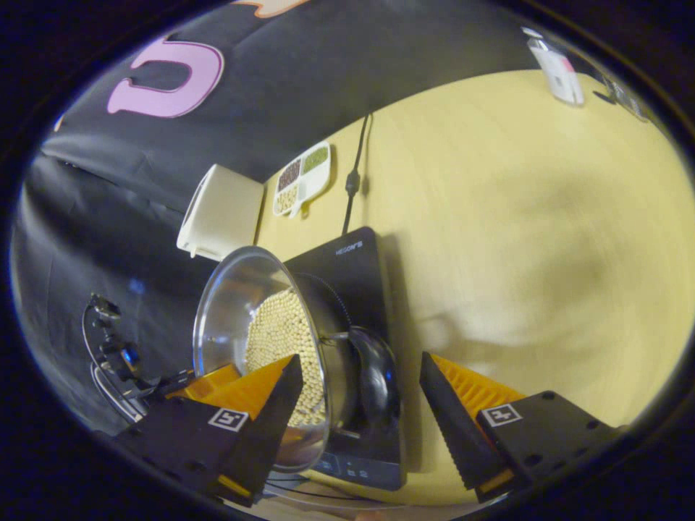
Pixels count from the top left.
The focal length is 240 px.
Note to self: check how much farther point column 454, row 210 is from the camera than point column 530, row 221.
(a) 2 cm
(b) 6 cm
(c) 10 cm
(d) 3 cm
Answer: b
Note to self: check how much farther point column 188, row 139 is from the camera than point column 452, row 407.
(a) 28 cm
(b) 20 cm
(c) 14 cm
Answer: a
Note to self: check how much farther point column 373, row 95 is from the camera than point column 499, row 199.
(a) 12 cm
(b) 18 cm
Answer: a
Give me the range from the camera to point column 426, row 306.
(a) 47 cm
(b) 10 cm
(c) 5 cm
(d) 22 cm
Answer: d
Kindly provide the distance between point column 499, row 199 and point column 426, row 306.
(a) 5 cm
(b) 15 cm
(c) 25 cm
(d) 9 cm
Answer: b
